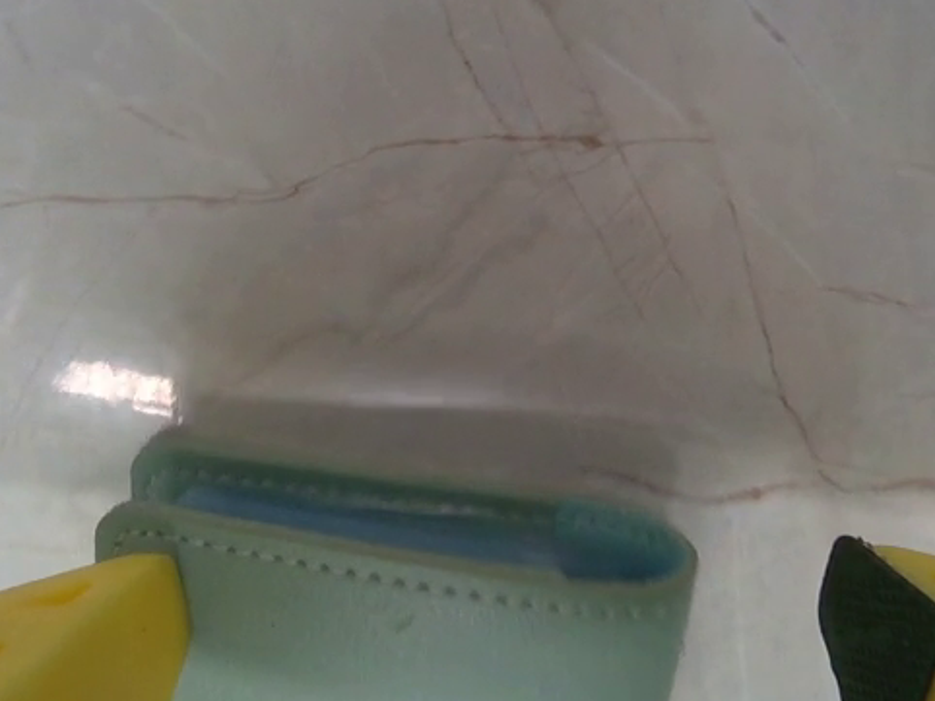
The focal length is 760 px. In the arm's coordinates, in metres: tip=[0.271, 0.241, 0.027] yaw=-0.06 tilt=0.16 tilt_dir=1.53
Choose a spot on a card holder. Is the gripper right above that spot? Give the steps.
Card holder: pixel (427, 649)
Spot straight below the gripper: (507, 589)
Offset right in the image ~ -0.010 m
Offset up in the image ~ -0.006 m
Image right, in the arm's axes = (cos(yaw), sin(yaw)) = (cos(-0.06), sin(-0.06)) = (0.998, -0.060)
Image up, in the arm's axes = (-sin(yaw), cos(yaw)) = (0.060, 0.998)
Move = offset right * image right + offset up * image up = -0.010 * (0.998, -0.060) + (-0.006) * (0.060, 0.998) = (-0.010, -0.005) m
Goal = tip + move = (0.271, 0.241) + (-0.010, -0.005) = (0.261, 0.236) m
Distance to move = sqrt((-0.010)**2 + (-0.005)**2) = 0.011 m
Lined up (within 0.02 m)? 0.011 < 0.02, so yes
